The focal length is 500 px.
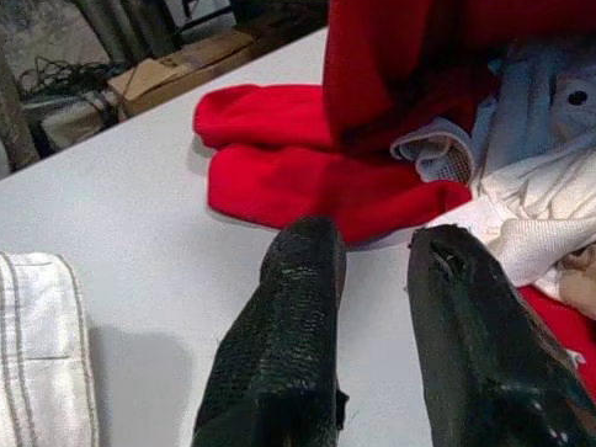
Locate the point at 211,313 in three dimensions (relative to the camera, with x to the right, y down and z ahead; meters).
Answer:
(-0.055, 0.057, 0.327)

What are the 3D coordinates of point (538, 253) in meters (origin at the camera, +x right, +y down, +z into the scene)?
(0.116, 0.014, 0.237)

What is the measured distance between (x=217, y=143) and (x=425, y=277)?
0.431m

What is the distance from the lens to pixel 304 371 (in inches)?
2.43

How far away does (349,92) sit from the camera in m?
0.313

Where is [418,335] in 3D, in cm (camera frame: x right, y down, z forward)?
(2.3, 2.1, 9.6)

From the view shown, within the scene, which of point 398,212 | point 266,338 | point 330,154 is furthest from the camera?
point 330,154

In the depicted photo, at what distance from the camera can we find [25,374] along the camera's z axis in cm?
22.9

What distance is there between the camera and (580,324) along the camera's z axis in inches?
8.76

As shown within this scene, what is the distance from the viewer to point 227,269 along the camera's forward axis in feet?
1.180

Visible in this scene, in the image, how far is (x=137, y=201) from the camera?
0.489 m

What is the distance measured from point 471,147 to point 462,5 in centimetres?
11.0

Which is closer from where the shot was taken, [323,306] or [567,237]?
[323,306]

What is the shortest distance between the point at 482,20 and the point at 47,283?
1.092ft

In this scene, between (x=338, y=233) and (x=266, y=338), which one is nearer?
(x=266, y=338)

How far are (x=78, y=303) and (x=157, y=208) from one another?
0.668ft

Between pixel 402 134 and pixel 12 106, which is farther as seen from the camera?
pixel 12 106

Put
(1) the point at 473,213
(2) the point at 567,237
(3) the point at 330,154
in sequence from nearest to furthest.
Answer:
(2) the point at 567,237 < (1) the point at 473,213 < (3) the point at 330,154

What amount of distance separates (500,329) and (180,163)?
0.492 metres

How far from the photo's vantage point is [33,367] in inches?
9.19

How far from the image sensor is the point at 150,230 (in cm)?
43.6

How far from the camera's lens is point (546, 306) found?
23.5cm
